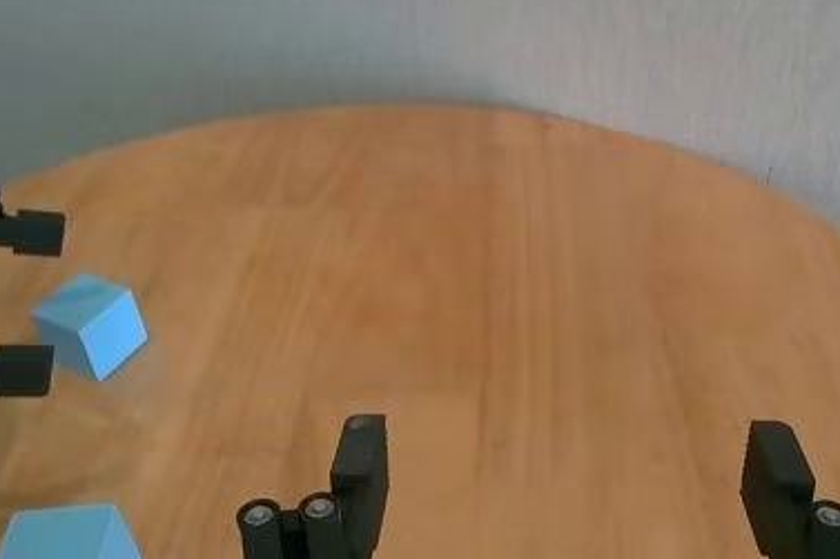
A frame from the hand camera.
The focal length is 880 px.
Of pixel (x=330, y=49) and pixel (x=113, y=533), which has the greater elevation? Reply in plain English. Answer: Pixel (x=113, y=533) is higher.
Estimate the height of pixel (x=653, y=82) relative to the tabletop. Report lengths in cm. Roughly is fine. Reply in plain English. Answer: Its height is 4 centimetres.
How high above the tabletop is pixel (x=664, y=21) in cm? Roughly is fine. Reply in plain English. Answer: It's 8 centimetres up.
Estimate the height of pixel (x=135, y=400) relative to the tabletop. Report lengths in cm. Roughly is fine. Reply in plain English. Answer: Its height is 0 centimetres.
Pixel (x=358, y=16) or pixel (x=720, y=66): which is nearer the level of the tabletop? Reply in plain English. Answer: Pixel (x=358, y=16) is lower.
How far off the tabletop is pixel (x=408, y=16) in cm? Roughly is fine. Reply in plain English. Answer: It's 4 centimetres up.
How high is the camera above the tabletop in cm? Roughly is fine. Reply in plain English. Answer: The camera is at 28 centimetres.
